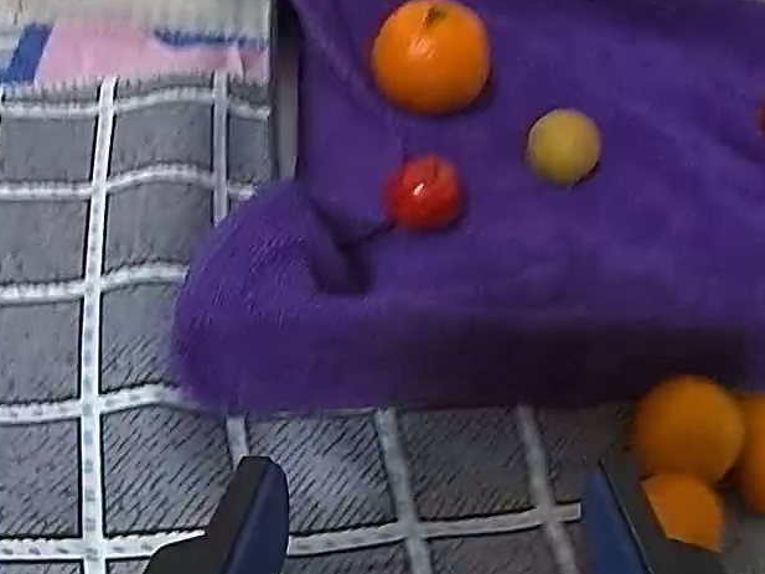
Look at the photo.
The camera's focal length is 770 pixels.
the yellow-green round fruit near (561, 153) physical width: 27 millimetres.
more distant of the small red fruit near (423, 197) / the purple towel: The purple towel.
